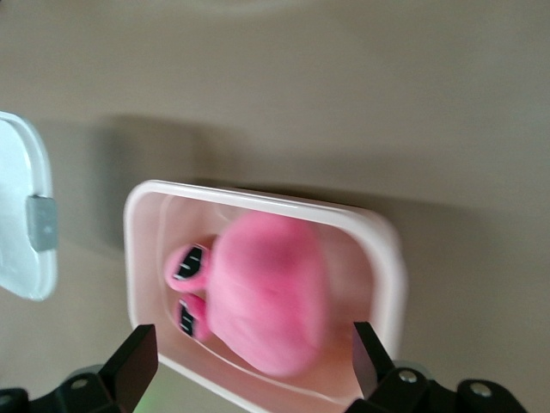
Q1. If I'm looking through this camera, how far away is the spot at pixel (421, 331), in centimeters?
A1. Estimated at 38.8 centimeters.

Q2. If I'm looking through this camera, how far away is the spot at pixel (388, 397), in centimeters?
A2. Estimated at 9.3 centimeters.

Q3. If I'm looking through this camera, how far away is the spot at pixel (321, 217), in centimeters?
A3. Estimated at 27.4 centimeters.

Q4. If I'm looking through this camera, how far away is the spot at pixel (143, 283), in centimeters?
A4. Estimated at 43.5 centimeters.

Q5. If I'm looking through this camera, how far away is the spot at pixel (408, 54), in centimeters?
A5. Estimated at 35.0 centimeters.

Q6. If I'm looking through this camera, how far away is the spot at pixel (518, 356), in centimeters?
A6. Estimated at 34.3 centimeters.

